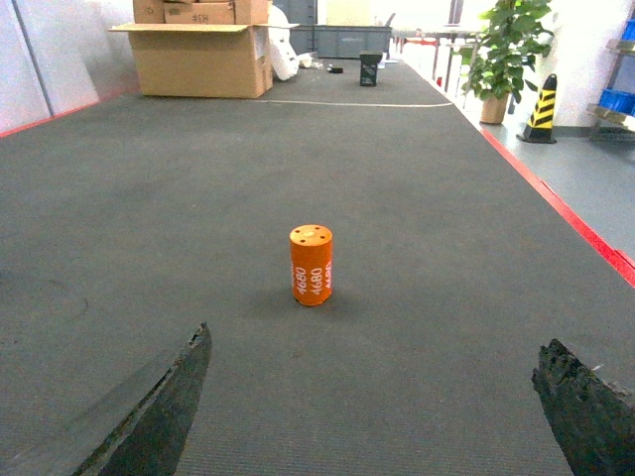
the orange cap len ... 9cm
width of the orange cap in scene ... 4cm
